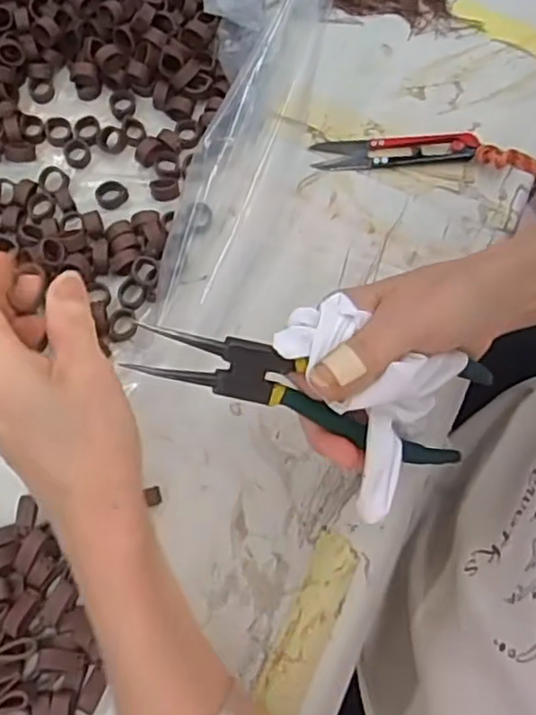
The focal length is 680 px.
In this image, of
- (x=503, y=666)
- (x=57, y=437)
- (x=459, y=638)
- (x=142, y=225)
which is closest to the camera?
(x=57, y=437)

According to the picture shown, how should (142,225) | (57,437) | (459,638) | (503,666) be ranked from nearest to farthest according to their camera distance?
1. (57,437)
2. (503,666)
3. (459,638)
4. (142,225)

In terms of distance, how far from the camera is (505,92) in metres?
0.48

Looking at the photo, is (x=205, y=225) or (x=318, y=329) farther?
(x=205, y=225)

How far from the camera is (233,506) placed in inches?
14.92

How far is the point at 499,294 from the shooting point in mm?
338

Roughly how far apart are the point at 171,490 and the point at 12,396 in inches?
5.92

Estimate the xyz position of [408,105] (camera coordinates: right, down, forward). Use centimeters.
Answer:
(9.7, -17.5, 47.2)

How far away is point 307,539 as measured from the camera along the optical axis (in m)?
0.38

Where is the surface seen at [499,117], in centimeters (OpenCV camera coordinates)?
(15.8, -16.5, 47.4)

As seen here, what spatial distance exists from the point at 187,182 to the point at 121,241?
5.8 centimetres

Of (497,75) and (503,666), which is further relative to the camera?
(497,75)

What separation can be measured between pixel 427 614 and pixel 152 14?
0.41 metres

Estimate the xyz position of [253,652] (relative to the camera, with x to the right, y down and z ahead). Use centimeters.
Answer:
(-0.8, 15.0, 35.6)

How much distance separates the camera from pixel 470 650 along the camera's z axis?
339mm

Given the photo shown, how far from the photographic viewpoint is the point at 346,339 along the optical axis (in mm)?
312

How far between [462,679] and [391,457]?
0.359 feet

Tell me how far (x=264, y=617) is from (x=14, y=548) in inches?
5.36

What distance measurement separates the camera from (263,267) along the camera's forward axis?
0.42m

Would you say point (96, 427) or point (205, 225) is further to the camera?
point (205, 225)

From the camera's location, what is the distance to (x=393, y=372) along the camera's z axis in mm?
307

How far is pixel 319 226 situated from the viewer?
1.439 ft

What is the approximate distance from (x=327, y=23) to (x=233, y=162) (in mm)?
139
